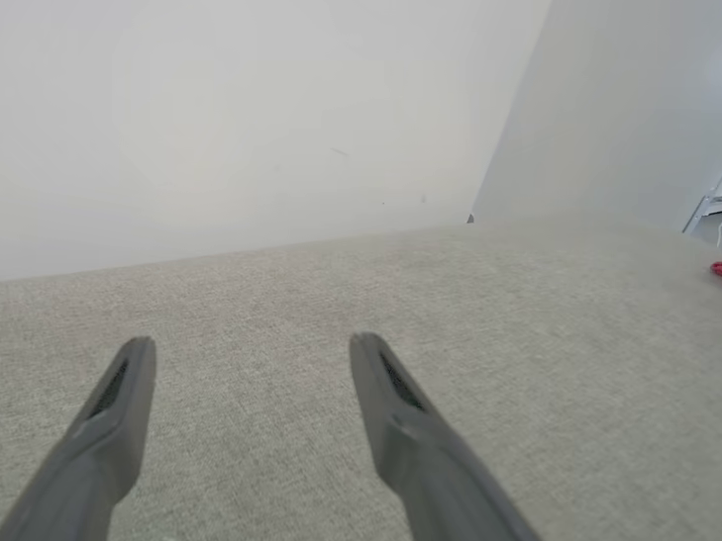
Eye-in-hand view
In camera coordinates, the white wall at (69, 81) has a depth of three hundred thirty-two millimetres.
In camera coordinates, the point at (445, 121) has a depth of six hundred twenty-five millimetres.
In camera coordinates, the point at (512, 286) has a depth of three hundred twenty-four millimetres.
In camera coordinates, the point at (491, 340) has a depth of two hundred fifty-nine millimetres.
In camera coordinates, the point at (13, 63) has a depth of three hundred two millimetres.
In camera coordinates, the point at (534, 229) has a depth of four hundred forty-nine millimetres.
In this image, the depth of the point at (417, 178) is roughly six hundred forty-six millimetres.
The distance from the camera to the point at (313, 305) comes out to two hundred fifty-seven millimetres.
